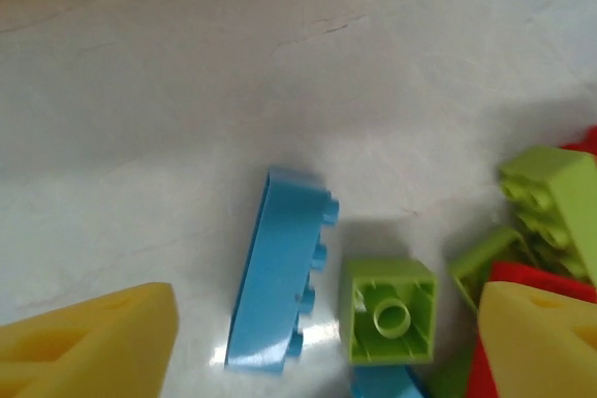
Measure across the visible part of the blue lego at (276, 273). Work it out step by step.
True span ≈ 2.1 cm
Edges: (246, 266), (309, 281)
Apparent span = √((309 - 246)² + (281 - 266)²) = 65 px
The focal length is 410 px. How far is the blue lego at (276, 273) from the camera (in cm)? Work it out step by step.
Depth = focal length × true span / apparent span = 410 × 2.1 / 65 = 13.2 cm
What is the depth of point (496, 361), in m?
0.086
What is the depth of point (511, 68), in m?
0.166
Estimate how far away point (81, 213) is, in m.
0.148
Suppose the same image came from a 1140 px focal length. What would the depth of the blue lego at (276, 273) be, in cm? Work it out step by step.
Depth = focal length × true span / apparent span = 1140 × 2.1 / 65 = 36.8 cm
